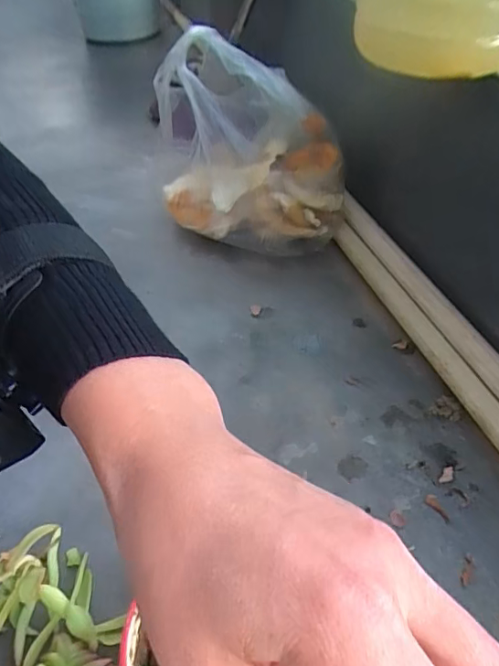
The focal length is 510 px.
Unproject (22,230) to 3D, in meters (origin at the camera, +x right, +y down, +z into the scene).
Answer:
(-0.087, -0.039, 0.197)

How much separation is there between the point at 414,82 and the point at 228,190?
1.096 ft

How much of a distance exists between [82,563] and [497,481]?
0.366 metres

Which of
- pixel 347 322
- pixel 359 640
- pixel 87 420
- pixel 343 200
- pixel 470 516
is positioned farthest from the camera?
pixel 343 200

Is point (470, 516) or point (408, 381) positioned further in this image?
point (408, 381)

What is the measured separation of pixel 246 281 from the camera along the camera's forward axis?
26.75 inches

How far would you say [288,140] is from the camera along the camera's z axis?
690 mm

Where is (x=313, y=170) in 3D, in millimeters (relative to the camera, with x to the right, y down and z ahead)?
(89, -224, 709)

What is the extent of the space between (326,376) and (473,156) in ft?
1.043

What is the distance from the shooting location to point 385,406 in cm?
52.7

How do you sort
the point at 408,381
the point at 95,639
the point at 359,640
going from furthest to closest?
the point at 408,381 → the point at 95,639 → the point at 359,640

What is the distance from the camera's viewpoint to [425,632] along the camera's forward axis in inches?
5.23

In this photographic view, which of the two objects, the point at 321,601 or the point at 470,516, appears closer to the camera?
the point at 321,601

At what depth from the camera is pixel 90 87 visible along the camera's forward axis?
3.575 ft

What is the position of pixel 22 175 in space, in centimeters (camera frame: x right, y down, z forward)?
(-9.9, -6.9, 22.4)

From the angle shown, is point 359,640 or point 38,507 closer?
point 359,640

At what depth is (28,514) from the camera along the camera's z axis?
45.7 centimetres

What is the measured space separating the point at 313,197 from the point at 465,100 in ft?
0.686

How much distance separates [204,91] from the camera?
56.8cm

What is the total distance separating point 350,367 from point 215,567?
1.461 feet

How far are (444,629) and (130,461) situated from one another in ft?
0.321

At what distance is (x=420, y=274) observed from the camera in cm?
61.7

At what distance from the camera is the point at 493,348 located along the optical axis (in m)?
0.524
